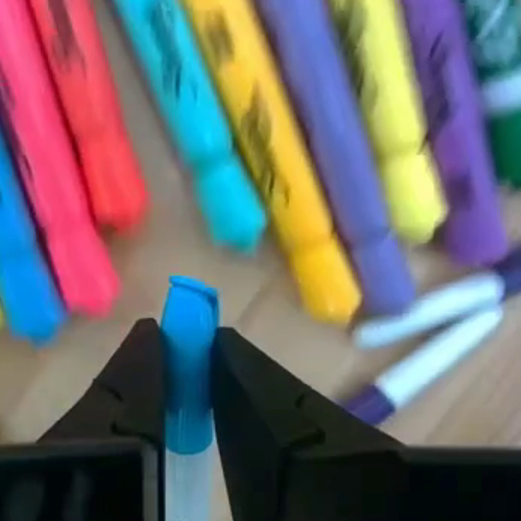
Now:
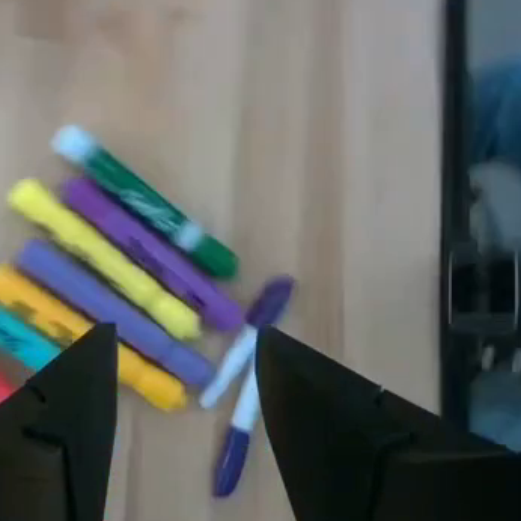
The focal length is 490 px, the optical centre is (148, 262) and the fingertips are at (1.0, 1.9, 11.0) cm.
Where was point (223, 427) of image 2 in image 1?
[355, 384]
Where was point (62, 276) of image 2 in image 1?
[305, 29]
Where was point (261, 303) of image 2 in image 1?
out of view
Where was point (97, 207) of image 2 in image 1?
out of view
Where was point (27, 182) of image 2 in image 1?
out of view
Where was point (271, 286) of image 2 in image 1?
out of view
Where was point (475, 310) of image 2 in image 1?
out of view
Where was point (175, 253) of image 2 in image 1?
[476, 102]
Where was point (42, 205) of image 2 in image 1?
out of view
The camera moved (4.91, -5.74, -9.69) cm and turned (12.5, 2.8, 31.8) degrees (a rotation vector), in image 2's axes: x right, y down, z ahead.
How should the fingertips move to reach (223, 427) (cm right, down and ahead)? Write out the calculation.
Match in image 1: (355, 384)
Lens distortion: small
Without the rotation = (355, 384) rotated by (-12.5, -2.8, -31.8) degrees = (402, 366)
Shift in x = 402 - 223 = 179 px
Pixels from centre = 402 - 148 = 254 px
Depth = (focal length * move right - pixels from centre * move ahead) / shift = (490 * 4.91 - 254 * (-9.69)) / 179 = (2405.9 - (-2461.26)) / 179 = 4867.16 / 179 = 27.2 cm
Right of the camera = (x - centre x) * depth / focal length = (223 - 148) * 27.2 / 490 = 4.2 cm
Down from the camera = (y - centre y) * depth / focal length = (427 - 262) * 27.2 / 490 = 9.2 cm
Offset = (right, down, depth) - fingertips = (4.2, 9.2, 27.2) - (1.0, 1.9, 11.0) = (3.2, 7.3, 16.2) cm
Would the fingertips close on that exact spot? no
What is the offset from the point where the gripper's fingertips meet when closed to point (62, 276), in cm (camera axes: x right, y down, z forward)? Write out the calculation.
Match in image 1: (305, 29)
Lens distortion: small
Without the rotation = (305, 29) rotated by (-12.5, -2.8, -31.8) degrees = (163, 110)
Shift in y = 110 - 276 = -166 px
Pixels from centre = 110 - 262 = -152 px
Depth = (focal length * move down - pixels from centre * move ahead) / shift = (490 * (-5.74) - (-152) * (-9.69)) / (-166) = (-2812.6 - 1472.88) / (-166) = -4285.48 / (-166) = 25.8 cm
Right of the camera = (x - centre x) * depth / focal length = (62 - 148) * 25.8 / 490 = -4.5 cm
Down from the camera = (y - centre y) * depth / focal length = (276 - 262) * 25.8 / 490 = 0.7 cm
Offset = (right, down, depth) - fingertips = (-4.5, 0.7, 25.8) - (1.0, 1.9, 11.0) = (-5.5, -1.2, 14.8) cm
Would the fingertips close on that exact spot? no
